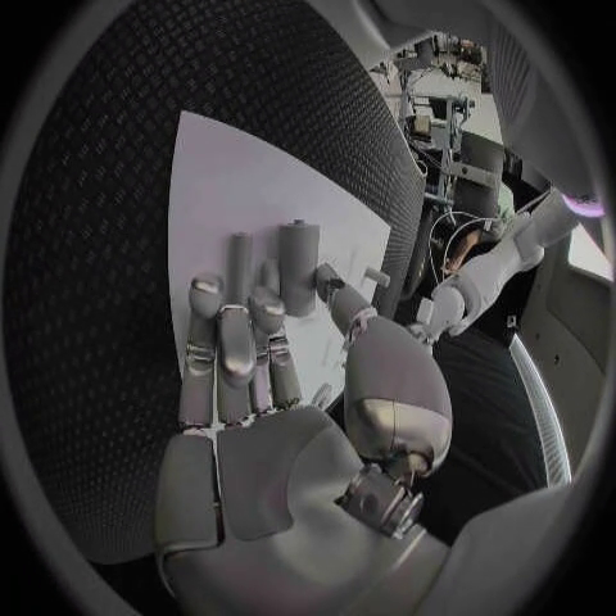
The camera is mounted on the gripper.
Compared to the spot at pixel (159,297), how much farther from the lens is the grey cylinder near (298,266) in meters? about 0.046 m
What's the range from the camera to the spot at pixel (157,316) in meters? about 0.094 m
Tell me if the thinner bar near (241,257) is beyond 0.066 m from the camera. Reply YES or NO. YES
